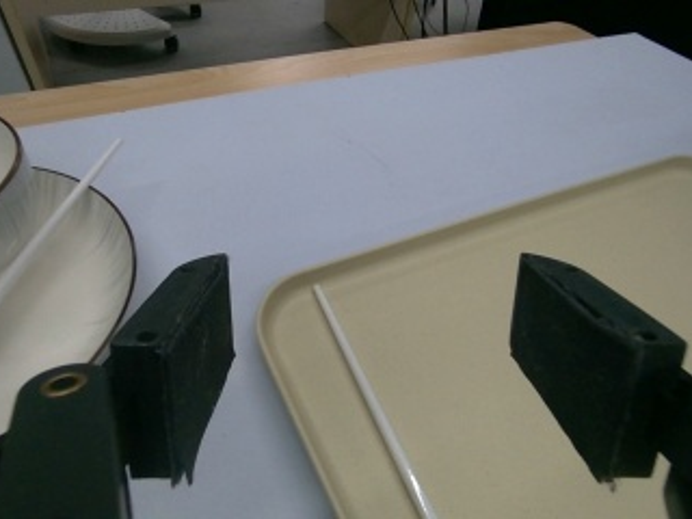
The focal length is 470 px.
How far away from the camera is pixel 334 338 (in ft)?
0.772

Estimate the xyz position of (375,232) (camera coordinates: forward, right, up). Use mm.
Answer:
(294, 18, 17)

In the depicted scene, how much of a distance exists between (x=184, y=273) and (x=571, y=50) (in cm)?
57.3

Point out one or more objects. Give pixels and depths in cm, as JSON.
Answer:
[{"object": "chopstick", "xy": [368, 394], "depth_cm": 21.5}]

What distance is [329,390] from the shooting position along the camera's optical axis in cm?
21.6

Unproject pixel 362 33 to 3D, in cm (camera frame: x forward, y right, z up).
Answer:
(176.6, 5.9, 85.0)

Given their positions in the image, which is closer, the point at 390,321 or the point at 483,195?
the point at 390,321

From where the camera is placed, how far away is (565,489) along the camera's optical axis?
0.199 meters

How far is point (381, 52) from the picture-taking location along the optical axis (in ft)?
1.688

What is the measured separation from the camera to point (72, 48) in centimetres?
160.4

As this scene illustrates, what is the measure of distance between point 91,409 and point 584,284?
8.4 centimetres

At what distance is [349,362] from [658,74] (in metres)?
0.496

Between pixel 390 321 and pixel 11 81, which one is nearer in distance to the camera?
pixel 390 321

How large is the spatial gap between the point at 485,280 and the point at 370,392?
0.102 meters

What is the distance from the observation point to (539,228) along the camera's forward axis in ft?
1.019

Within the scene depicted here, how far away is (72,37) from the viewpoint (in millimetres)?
1527

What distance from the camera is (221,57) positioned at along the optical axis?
1.653 metres

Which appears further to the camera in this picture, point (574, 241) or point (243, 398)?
point (574, 241)
